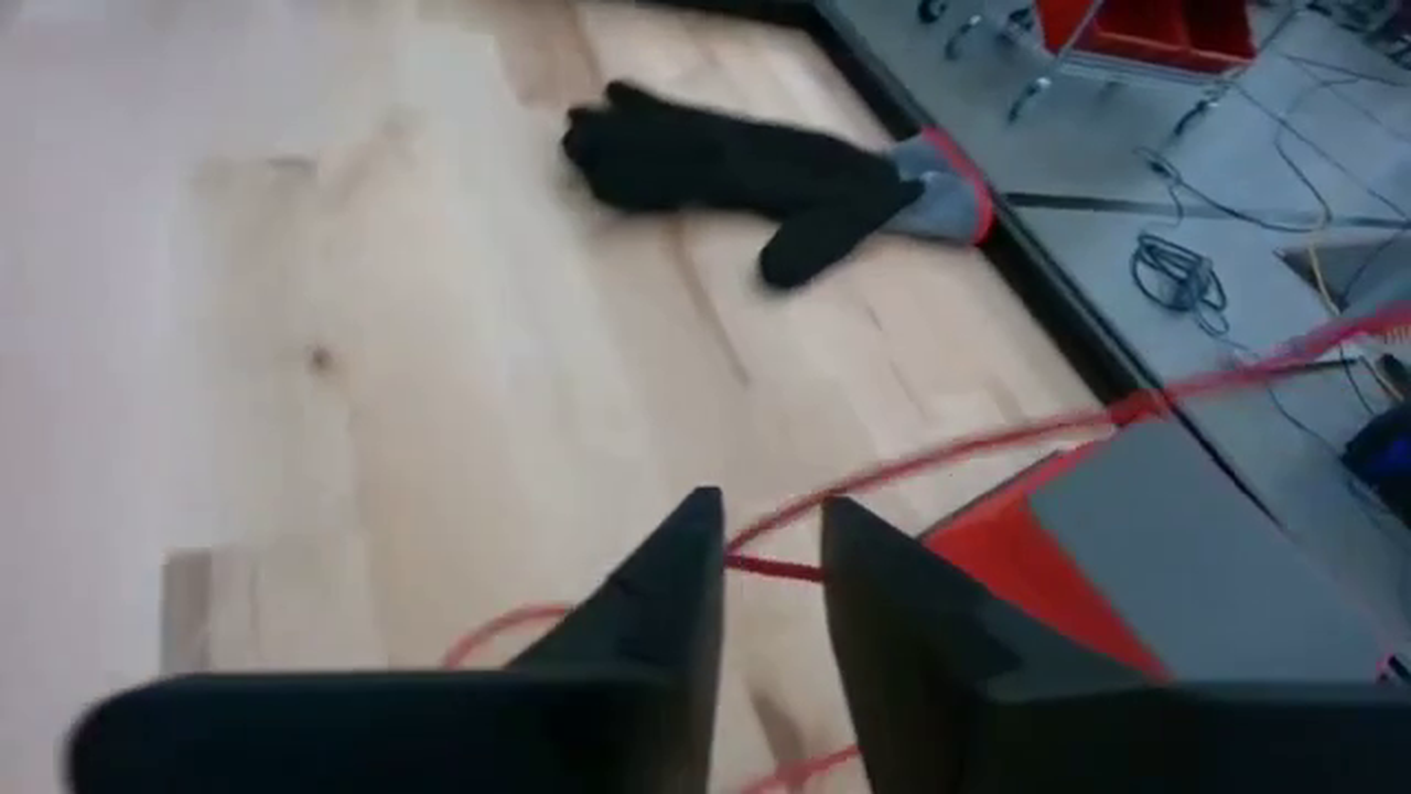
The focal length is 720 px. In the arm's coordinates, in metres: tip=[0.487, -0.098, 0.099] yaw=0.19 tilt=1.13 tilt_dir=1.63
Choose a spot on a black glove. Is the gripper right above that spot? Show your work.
Black glove: pixel (750, 164)
Spot straight below the gripper: (639, 735)
Gap right in the image ~ 0.030 m
Gap up in the image ~ 0.250 m
Image right, in the arm's axes = (cos(yaw), sin(yaw)) = (cos(0.19), sin(0.19)) = (0.982, 0.189)
Image up, in the arm's axes = (-sin(yaw), cos(yaw)) = (-0.189, 0.982)
Move = gap right * image right + gap up * image up = 0.030 * (0.982, 0.189) + 0.250 * (-0.189, 0.982) = (-0.018, 0.251) m
Target = tip + move = (0.487, -0.098) + (-0.018, 0.251) = (0.469, 0.153) m
Distance to move = sqrt((-0.018)**2 + 0.251**2) = 0.252 m
Lined up (within 0.02 m)? 0.252 >= 0.02, so no
